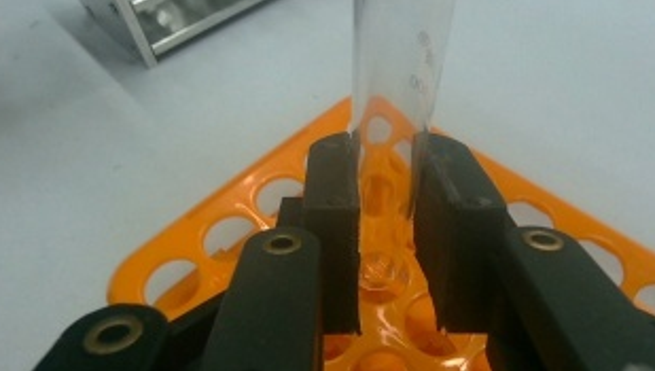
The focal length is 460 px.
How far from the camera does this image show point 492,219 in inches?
2.95

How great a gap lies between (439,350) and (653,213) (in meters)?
0.137

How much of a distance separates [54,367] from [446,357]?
95 millimetres

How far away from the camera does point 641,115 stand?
0.754 ft

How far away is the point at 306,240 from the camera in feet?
0.242

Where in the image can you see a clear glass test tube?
[401,41]

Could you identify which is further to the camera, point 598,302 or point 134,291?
point 134,291

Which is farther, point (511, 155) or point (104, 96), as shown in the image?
point (104, 96)

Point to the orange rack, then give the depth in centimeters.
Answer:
(221, 232), 16.2 centimeters

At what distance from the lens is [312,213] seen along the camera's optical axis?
0.251 feet

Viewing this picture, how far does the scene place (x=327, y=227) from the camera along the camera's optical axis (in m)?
0.077

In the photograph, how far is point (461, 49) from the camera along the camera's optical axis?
0.279 metres

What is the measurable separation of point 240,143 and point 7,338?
0.130 meters

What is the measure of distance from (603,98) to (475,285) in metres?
0.213

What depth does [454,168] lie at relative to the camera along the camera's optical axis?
84mm

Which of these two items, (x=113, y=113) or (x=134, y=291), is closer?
(x=134, y=291)

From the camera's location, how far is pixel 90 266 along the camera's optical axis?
20.9cm

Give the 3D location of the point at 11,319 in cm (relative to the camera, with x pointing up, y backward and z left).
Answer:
(-5.5, -19.8, 13.1)

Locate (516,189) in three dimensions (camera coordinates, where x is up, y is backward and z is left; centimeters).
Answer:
(-0.1, -15.1, -6.3)
